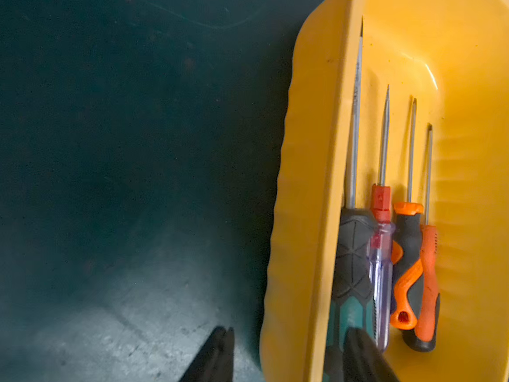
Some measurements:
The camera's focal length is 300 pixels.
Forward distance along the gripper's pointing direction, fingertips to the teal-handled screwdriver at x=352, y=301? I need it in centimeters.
3.7

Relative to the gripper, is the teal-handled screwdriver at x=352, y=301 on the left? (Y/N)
N

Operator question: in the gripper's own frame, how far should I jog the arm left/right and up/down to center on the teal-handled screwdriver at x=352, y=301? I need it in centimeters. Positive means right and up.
[2.8, -2.1]

